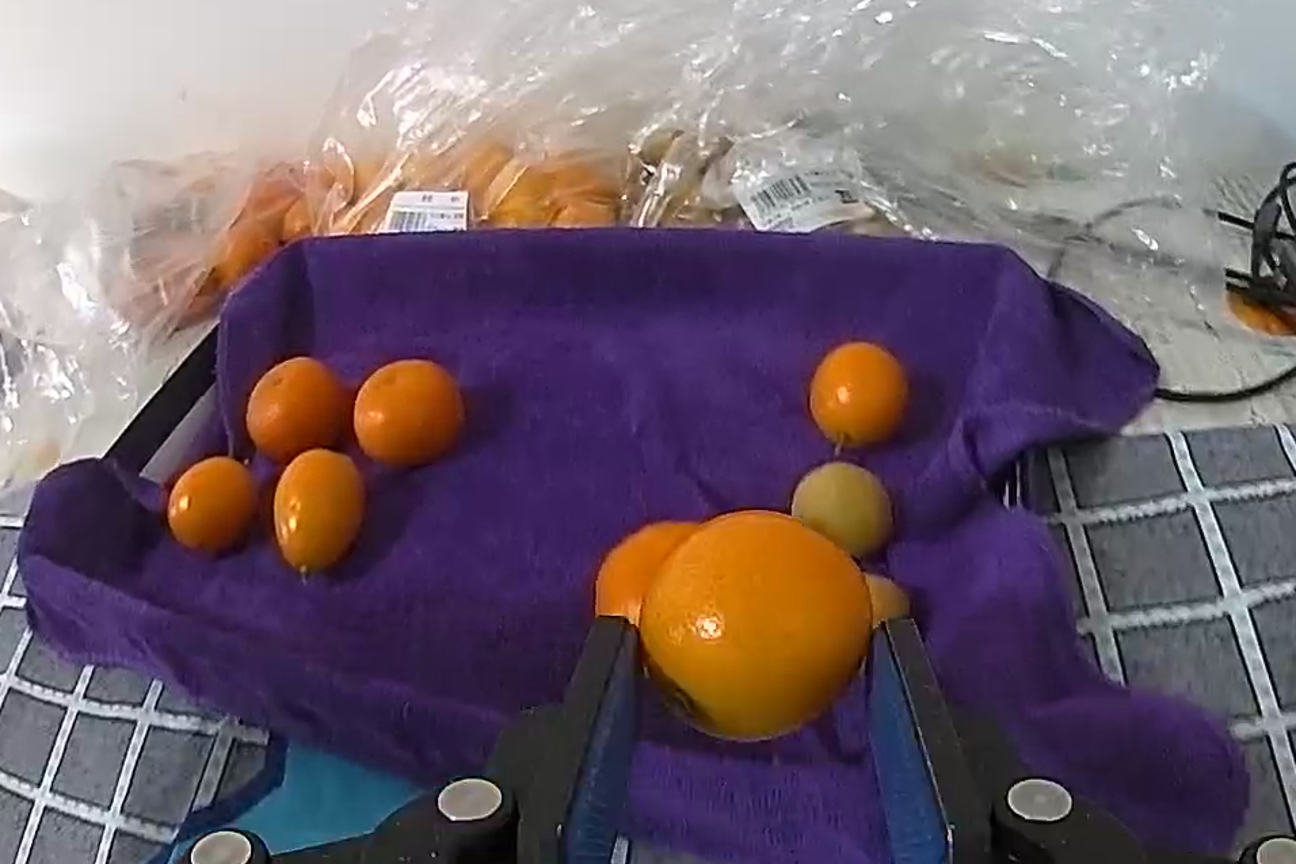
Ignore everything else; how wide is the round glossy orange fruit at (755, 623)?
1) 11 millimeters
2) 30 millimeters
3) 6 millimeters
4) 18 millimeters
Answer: 2
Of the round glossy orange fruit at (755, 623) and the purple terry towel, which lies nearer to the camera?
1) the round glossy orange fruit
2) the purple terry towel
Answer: 1
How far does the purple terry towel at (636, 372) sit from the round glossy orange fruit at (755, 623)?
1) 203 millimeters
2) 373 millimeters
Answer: 1
